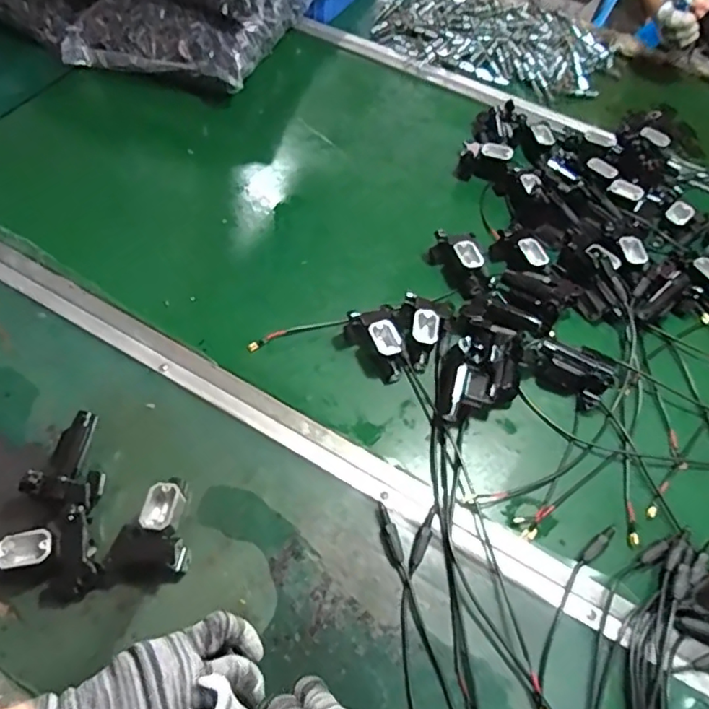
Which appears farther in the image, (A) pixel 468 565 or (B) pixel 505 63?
(B) pixel 505 63

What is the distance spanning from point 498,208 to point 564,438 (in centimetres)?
35.4

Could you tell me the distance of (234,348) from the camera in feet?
1.995

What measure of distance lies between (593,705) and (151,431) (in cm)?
44.6

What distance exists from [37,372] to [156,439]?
0.146 meters

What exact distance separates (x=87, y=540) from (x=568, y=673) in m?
0.404

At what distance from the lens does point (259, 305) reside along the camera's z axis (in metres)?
0.645

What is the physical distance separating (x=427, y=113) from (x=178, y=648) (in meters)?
0.796

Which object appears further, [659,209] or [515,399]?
[659,209]

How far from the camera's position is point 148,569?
47.0 centimetres

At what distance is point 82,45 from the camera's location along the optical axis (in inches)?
32.94

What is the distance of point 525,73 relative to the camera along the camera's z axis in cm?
93.1

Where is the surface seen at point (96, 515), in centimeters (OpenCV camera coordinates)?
(-22.7, 14.1, 50.0)

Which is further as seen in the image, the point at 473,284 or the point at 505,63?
the point at 505,63

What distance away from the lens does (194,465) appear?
533 millimetres

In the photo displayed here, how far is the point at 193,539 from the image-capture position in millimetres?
495

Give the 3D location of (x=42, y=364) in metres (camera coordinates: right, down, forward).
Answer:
(-0.318, 0.010, 0.579)

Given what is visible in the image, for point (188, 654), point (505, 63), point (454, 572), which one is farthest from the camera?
point (505, 63)

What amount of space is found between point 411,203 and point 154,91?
0.441m

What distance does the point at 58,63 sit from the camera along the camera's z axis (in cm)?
83.9

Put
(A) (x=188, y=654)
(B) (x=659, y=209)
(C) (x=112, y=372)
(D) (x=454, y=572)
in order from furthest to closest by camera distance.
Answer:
(B) (x=659, y=209), (C) (x=112, y=372), (D) (x=454, y=572), (A) (x=188, y=654)

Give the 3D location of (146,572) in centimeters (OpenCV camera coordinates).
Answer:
(-17.2, 18.1, 46.9)

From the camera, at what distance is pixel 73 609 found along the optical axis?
45.9 centimetres
